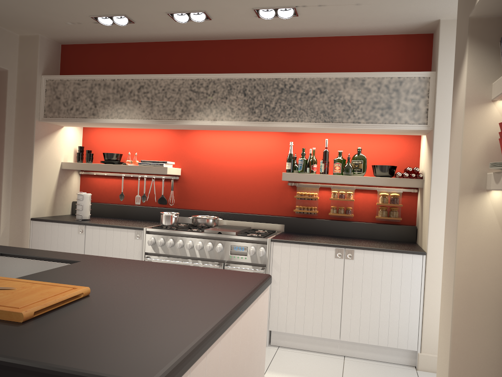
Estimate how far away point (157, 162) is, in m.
5.032
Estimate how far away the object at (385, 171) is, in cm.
445.3
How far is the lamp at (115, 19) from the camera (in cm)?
413.1
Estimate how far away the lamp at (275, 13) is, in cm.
374.0
